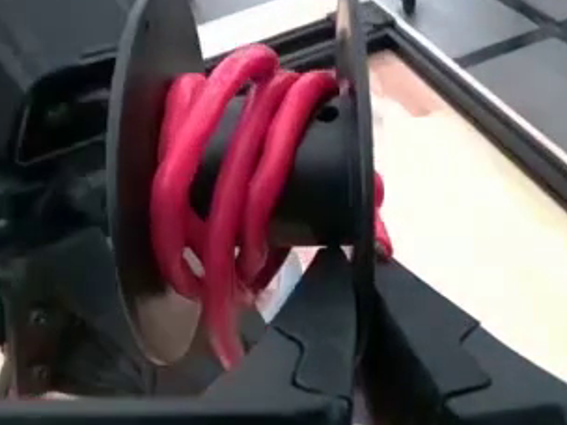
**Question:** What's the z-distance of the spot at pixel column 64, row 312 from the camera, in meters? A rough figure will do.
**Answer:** 0.18 m.

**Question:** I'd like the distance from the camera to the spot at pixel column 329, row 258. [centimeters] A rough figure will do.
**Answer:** 10 cm.

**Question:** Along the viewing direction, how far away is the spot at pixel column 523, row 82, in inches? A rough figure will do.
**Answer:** 72 in.

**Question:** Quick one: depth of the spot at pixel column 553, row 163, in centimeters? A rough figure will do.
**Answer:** 49 cm.

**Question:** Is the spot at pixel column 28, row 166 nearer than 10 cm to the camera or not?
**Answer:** No.

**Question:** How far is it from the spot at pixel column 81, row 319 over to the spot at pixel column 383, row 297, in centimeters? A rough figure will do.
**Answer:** 13 cm.

